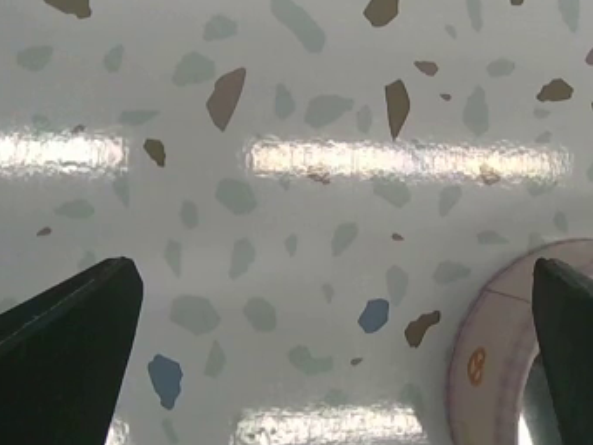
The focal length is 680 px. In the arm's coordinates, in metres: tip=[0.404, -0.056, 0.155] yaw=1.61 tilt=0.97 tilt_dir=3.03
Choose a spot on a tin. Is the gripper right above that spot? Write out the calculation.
Tin: at (490, 372)
Going straight down, the gripper lands at: (273, 252)
Offset right in the picture ≈ 0.079 m
Offset up in the picture ≈ -0.045 m
Picture right, in the arm's axes = (cos(yaw), sin(yaw)) = (cos(1.61), sin(1.61)) = (-0.039, 0.999)
Picture up, in the arm's axes = (-sin(yaw), cos(yaw)) = (-0.999, -0.039)
Move = offset right × picture right + offset up × picture up = 0.079 × (-0.039, 0.999) + (-0.045) × (-0.999, -0.039) = (0.042, 0.081) m
New position = tip + move = (0.404, -0.056) + (0.042, 0.081) = (0.446, 0.025) m
Distance to move = √(0.042² + 0.081²) = 0.091 m
Lined up (within 0.02 m)? 0.091 ≥ 0.02, so no
